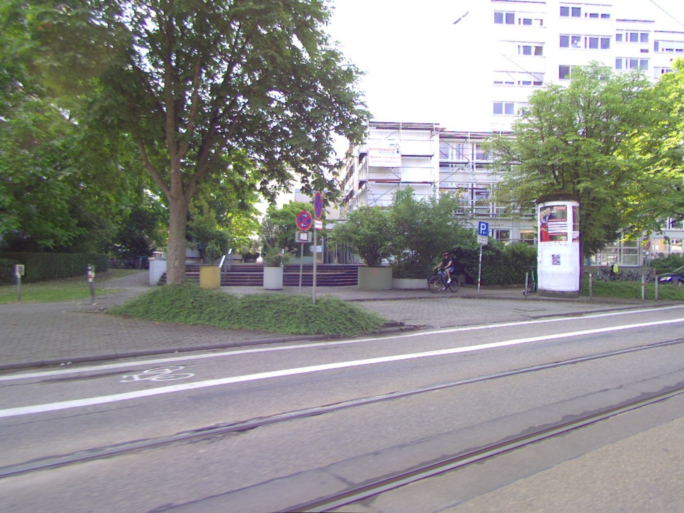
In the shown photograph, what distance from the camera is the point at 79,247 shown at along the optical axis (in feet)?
72.7

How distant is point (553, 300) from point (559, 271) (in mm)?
2321

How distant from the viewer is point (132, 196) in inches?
812

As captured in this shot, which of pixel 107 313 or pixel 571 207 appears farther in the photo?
pixel 571 207

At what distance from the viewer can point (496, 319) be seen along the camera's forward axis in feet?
38.4

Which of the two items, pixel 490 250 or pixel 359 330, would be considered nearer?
pixel 359 330

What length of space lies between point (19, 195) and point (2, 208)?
788 millimetres

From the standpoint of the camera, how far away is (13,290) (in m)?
13.7

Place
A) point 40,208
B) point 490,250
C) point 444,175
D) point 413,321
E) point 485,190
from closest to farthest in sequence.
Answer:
point 413,321
point 40,208
point 490,250
point 444,175
point 485,190

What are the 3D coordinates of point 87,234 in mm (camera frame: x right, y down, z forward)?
(-13430, -1086, 21494)

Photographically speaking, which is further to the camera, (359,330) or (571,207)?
(571,207)

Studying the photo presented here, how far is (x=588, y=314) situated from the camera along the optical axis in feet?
43.8

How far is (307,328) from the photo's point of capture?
914cm

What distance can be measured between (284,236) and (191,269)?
820 centimetres

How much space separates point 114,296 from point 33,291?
9.63 ft

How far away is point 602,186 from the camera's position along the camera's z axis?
62.2 feet

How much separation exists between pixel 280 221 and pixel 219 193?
17.7 meters

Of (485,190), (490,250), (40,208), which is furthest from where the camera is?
(485,190)

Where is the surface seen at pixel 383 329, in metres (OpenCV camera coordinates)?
(0.94, 1.61, 9.76)

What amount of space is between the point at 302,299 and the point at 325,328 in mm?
1226

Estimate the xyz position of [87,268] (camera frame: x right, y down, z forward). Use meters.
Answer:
(-13.02, 0.60, 20.81)

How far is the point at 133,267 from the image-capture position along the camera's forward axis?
2724cm

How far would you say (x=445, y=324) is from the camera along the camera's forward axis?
35.3ft
